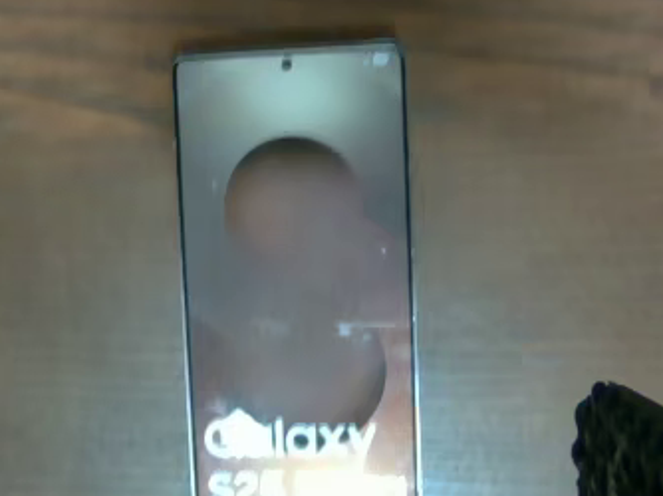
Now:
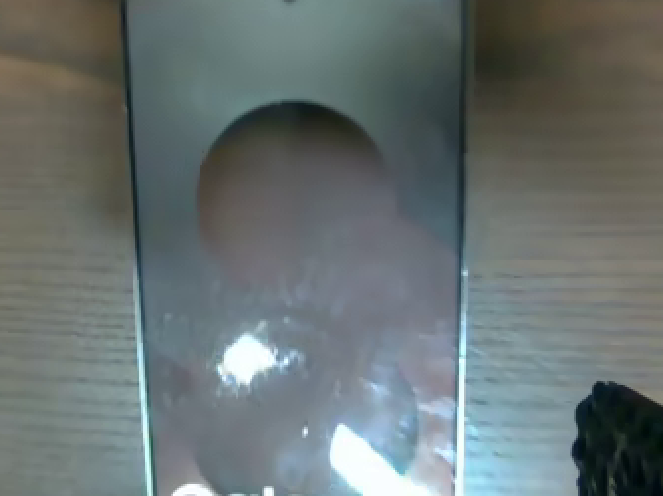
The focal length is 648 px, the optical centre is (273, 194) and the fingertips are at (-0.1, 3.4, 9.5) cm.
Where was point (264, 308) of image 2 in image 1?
[274, 285]
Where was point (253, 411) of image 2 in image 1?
[266, 360]
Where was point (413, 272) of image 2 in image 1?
[378, 259]
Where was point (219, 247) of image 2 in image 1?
[242, 242]
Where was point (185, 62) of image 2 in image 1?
[217, 112]
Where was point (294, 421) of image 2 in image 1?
[297, 370]
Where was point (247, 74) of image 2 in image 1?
[259, 118]
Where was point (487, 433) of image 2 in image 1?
[437, 378]
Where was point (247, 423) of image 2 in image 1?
[262, 369]
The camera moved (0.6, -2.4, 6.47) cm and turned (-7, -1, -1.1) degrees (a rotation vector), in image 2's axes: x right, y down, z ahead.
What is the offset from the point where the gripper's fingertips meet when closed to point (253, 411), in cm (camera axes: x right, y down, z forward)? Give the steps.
Same point in image 1: (266, 360)
Lens distortion: small
Without the rotation = (266, 360) rotated by (7, 1, 1.1) degrees = (275, 278)
Shift in y = 278 − 411 = -133 px
Pixels from centre = 278 − 194 = 84 px
Depth = (focal length × move down − pixels from centre × move ahead) / shift = (648 × (-2.4) − 84 × 6.47) / (-133) = (-1555.2 − 543.48) / (-133) = -2098.68 / (-133) = 15.8 cm
Right of the camera = (x − centre x) × depth / focal length = (253 − 273) × 15.8 / 648 = -0.5 cm
Down from the camera = (y − centre y) × depth / focal length = (411 − 194) × 15.8 / 648 = 5.3 cm
From the fingertips = (right, down, depth) − fingertips = (-0.5, 5.3, 15.8) − (-0.1, 3.4, 9.5) = (-0.4, 1.9, 6.3) cm
Is that point where the fingertips would close? no
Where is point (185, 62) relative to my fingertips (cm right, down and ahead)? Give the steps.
Same point in image 1: (217, 112)
Lens distortion: small
Without the rotation = (217, 112) rotated by (7, 1, 1.1) degrees = (230, 29)
Shift in x = 230 − 185 = 45 px
Pixels from centre = 230 − 273 = -43 px
Depth = (focal length × move right − pixels from centre × move ahead) / shift = (648 × 0.6 − (-43) × 6.47) / 45 = (388.8 − (-278.21)) / 45 = 667.01 / 45 = 14.8 cm
Right of the camera = (x − centre x) × depth / focal length = (185 − 273) × 14.8 / 648 = -2.0 cm
Down from the camera = (y − centre y) × depth / focal length = (62 − 194) × 14.8 / 648 = -3.0 cm
From the fingertips = (right, down, depth) − fingertips = (-2.0, -3.0, 14.8) − (-0.1, 3.4, 9.5) = (-1.9, -6.4, 5.3) cm
Is that point where the fingertips would close? no
